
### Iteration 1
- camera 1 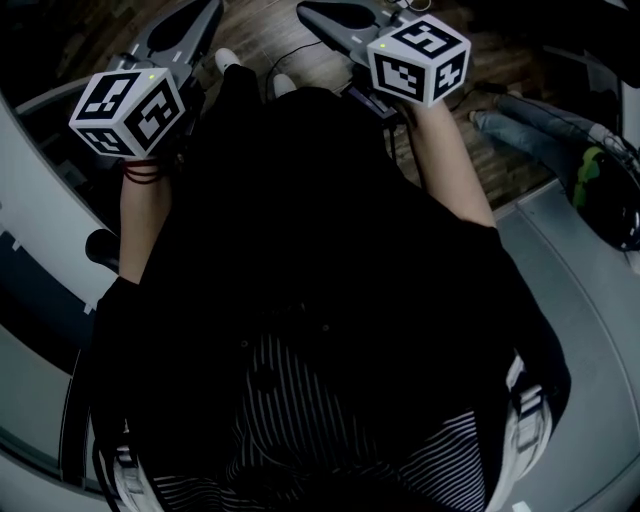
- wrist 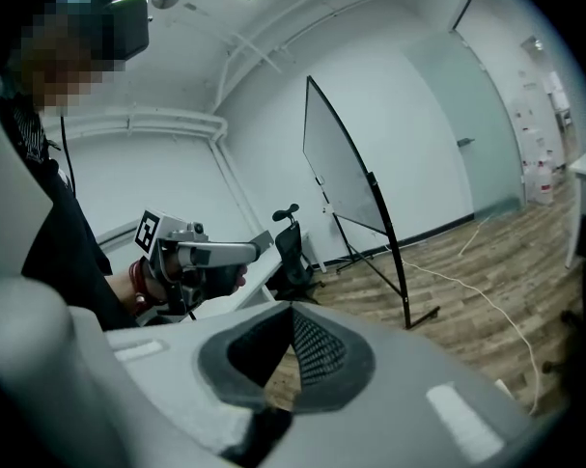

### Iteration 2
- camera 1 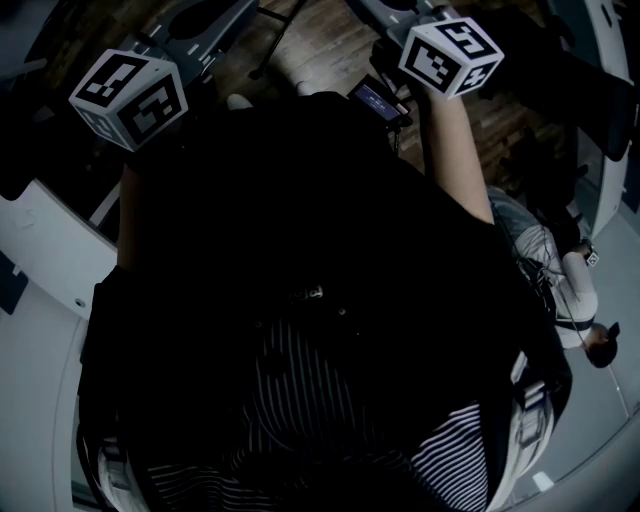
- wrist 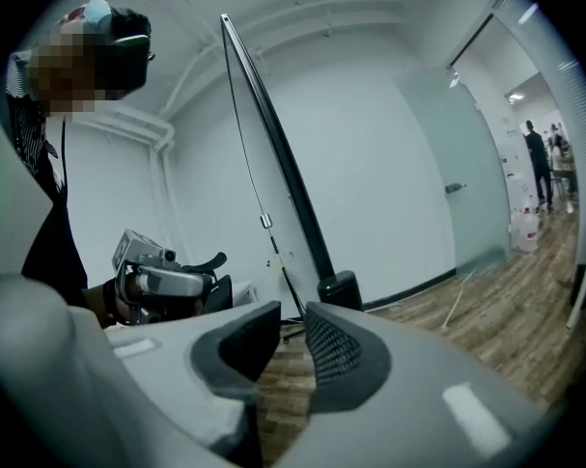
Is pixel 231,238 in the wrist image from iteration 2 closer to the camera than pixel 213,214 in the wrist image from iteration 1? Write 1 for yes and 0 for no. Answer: 1
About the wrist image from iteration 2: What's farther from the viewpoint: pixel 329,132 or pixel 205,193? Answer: pixel 205,193
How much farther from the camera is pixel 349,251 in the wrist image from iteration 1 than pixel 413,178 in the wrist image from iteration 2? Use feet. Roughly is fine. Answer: 4
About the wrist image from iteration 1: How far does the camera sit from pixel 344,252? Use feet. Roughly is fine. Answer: 9
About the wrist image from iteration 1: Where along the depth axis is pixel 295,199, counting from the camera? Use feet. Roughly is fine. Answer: 8
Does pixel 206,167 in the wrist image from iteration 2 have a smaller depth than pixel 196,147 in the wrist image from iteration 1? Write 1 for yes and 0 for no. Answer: 1
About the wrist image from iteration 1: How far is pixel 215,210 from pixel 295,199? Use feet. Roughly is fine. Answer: 4
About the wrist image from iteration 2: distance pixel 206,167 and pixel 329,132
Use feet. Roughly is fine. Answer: 5
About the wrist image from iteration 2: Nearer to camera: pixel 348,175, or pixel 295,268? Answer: pixel 348,175
